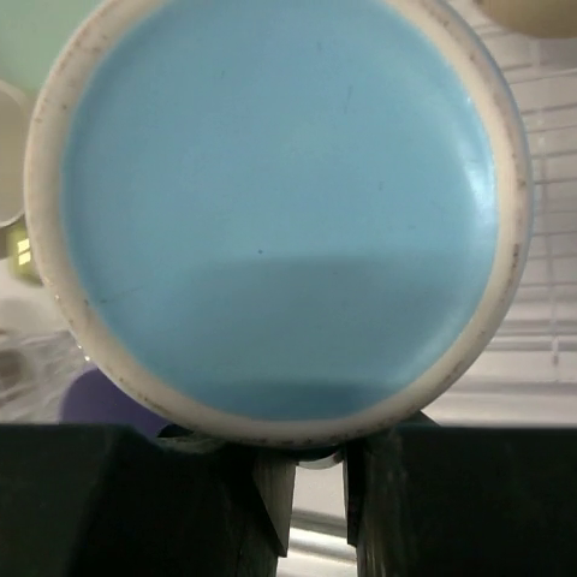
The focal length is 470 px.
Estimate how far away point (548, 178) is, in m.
0.279
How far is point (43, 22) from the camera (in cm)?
37.4
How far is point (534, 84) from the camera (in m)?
0.276
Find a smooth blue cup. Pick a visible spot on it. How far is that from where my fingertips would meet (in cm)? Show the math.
Where the fingertips would meet: pixel (320, 344), depth: about 14.9 cm
Smooth blue cup: pixel (278, 189), depth: about 7.2 cm
Ahead = object depth - fingertip depth = 7.2 - 14.9 = -7.7 cm
Right of the fingertips: about -0.4 cm
Down from the fingertips: about -3.3 cm
Total distance = sqrt(ahead^2 + right^2 + down^2) = sqrt((-7.7)^2 + (-0.4)^2 + (-3.3)^2) = 8.4 cm
